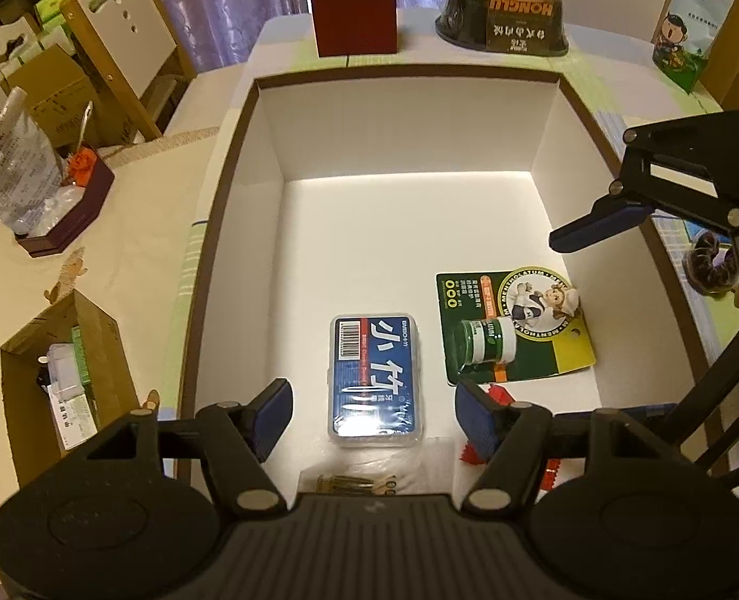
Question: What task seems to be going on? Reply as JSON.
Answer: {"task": "picking or placing small packaged items in a white box"}

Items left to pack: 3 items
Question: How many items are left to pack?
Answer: There are 3 items left to pack.

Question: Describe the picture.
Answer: A black gripper is held over a large white box with a few small packaged items inside, set on a checked tablecloth.

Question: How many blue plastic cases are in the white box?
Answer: There is one blue plastic case in the white box.

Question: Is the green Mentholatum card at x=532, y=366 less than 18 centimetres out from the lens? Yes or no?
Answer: No

